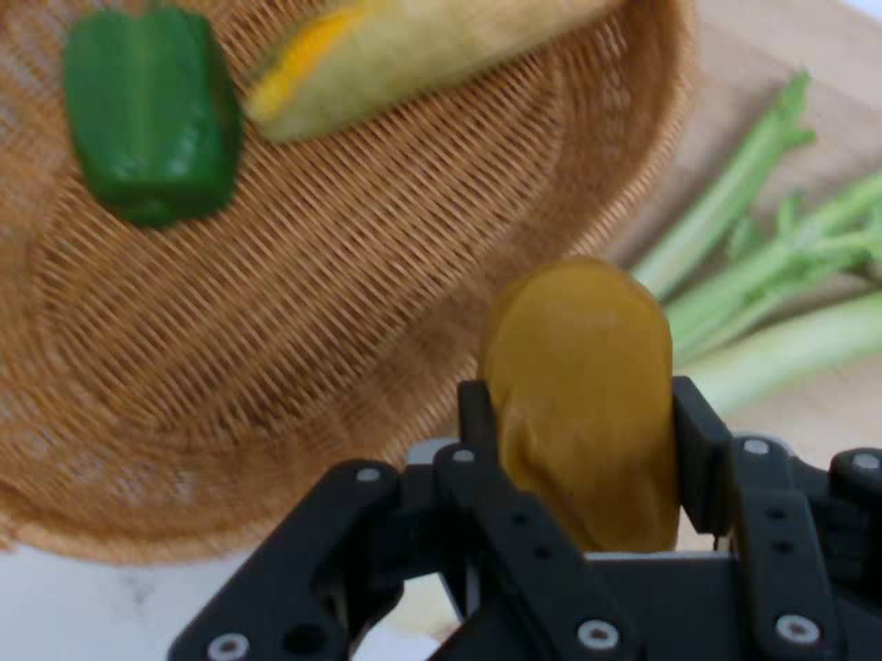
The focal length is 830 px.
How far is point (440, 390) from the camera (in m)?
0.29
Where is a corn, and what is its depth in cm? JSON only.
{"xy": [363, 58], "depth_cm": 34.4}
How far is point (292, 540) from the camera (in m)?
0.12
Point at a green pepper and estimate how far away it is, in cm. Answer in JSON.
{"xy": [155, 113], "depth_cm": 32.8}
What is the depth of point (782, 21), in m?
0.39
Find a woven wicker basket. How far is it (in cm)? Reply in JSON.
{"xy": [190, 368], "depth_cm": 36.3}
